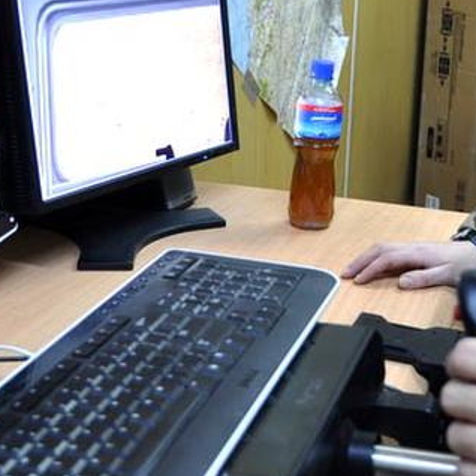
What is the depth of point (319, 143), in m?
1.341
